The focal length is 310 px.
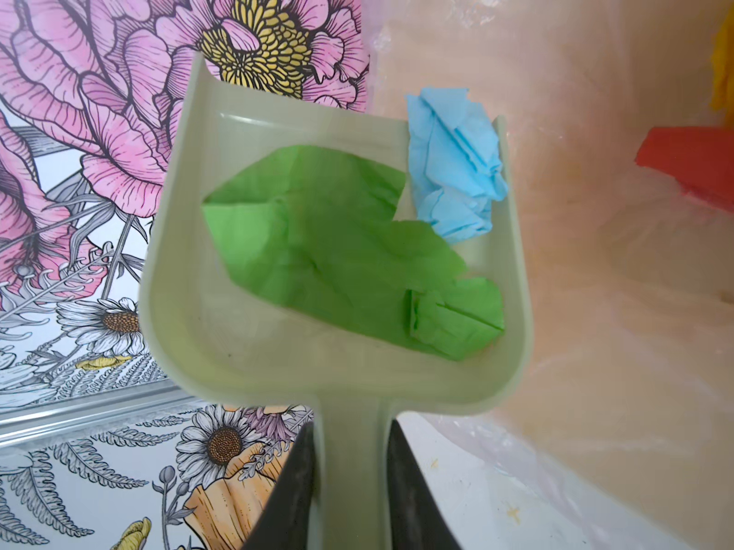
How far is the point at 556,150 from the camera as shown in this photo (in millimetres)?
240

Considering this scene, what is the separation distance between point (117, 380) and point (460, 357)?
21.49 inches

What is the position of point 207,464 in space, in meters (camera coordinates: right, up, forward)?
(-0.252, -0.278, 0.483)

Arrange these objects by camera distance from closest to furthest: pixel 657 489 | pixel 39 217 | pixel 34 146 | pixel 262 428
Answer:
pixel 657 489 → pixel 34 146 → pixel 39 217 → pixel 262 428

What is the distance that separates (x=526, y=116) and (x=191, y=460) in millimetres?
596

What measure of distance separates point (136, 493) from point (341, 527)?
531 millimetres

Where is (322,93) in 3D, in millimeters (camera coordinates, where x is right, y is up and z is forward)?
(-44, 165, 294)

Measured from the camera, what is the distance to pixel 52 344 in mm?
365

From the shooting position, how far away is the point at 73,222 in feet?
0.919

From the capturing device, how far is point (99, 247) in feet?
1.007

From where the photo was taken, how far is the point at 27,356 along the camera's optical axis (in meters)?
0.360

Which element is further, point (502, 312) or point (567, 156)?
point (567, 156)

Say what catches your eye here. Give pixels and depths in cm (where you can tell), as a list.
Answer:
- dustpan [254,363]
- bag-lined bin [635,333]
- green scrap [330,248]
- light blue scrap [449,161]: 12.7 cm

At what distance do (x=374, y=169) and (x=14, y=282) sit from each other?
0.399 m

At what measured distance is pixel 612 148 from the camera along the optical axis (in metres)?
0.247

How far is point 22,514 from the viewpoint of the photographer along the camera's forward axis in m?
0.374

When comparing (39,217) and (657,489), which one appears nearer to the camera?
(657,489)

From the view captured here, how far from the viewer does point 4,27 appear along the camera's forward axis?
0.181 metres
